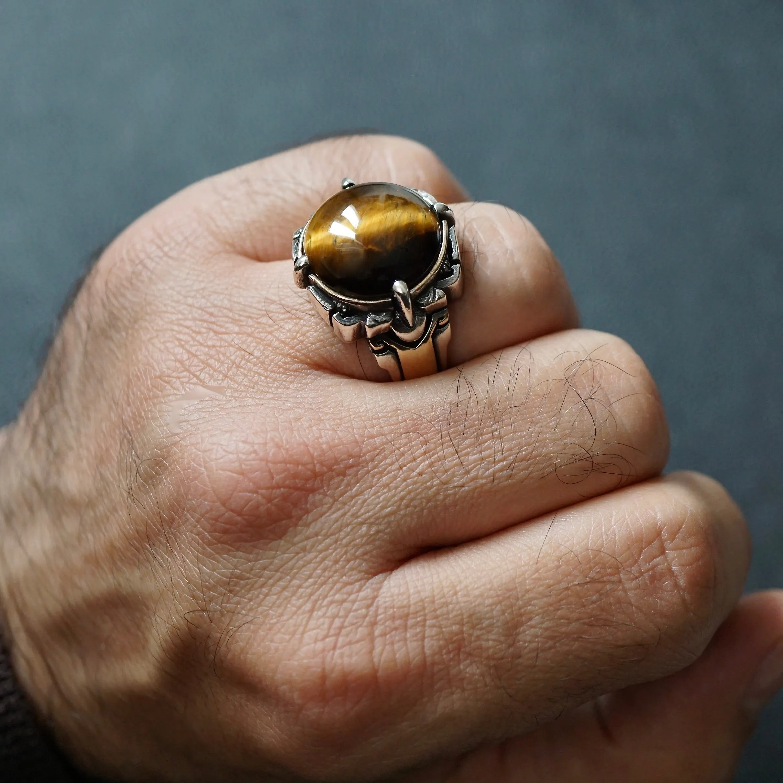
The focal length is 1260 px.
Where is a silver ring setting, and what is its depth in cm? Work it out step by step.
Pixel: (384, 272)
Opposite edges: (343, 180), (431, 373)
Size in pixels = √((431 - 343)² + (373 - 180)²) = 212 px
Actual size ≈ 2.5 cm
Depth = focal length · actual size / size in pixels = 1260 · 2.5 / 212 = 14.9 cm
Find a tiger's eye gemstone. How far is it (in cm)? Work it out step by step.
Pixel: (372, 239)
Opposite edges: (304, 251), (439, 228)
Size in pixels = √((439 - 304)² + (251 - 228)²) = 137 px
Actual size ≈ 1.6 cm
Depth = focal length · actual size / size in pixels = 1260 · 1.6 / 137 = 14.7 cm
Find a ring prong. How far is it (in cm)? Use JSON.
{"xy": [403, 301], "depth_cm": 14.7}
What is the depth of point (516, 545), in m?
0.149
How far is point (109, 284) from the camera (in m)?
0.177
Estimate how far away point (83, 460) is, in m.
0.171
